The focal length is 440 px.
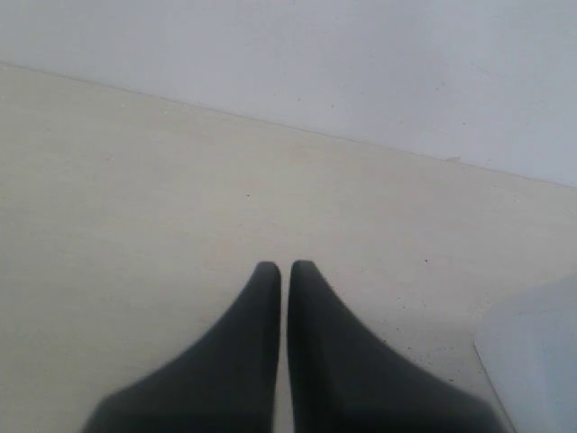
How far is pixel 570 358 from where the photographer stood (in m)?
0.383

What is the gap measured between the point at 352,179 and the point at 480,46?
0.247 metres

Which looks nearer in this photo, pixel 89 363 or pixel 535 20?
pixel 89 363

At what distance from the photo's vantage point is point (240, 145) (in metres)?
0.564

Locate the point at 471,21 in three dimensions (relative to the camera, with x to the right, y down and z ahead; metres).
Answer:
(0.235, -0.221, 0.568)

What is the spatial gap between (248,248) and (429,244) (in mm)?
204

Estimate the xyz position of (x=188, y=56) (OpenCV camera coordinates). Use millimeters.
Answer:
(-129, -184, 588)

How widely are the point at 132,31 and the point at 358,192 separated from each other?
35.1cm

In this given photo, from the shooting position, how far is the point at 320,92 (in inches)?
24.35

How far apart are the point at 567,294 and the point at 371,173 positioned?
252 mm

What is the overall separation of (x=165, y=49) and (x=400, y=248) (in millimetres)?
389

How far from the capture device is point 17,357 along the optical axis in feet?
0.890

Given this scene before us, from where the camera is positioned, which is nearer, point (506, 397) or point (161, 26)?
point (506, 397)

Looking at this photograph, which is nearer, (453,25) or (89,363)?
(89,363)

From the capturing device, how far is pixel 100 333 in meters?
0.298

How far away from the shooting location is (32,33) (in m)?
0.572

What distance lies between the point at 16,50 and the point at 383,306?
560 millimetres

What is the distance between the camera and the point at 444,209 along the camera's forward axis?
1.808 ft

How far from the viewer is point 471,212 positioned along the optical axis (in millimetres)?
566

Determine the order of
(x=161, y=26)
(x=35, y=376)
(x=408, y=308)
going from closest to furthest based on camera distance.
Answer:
(x=35, y=376), (x=408, y=308), (x=161, y=26)

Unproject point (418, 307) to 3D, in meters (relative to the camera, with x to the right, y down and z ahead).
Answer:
(0.116, 0.097, 0.391)

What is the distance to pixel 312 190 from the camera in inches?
20.20

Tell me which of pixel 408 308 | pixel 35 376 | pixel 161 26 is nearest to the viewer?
pixel 35 376
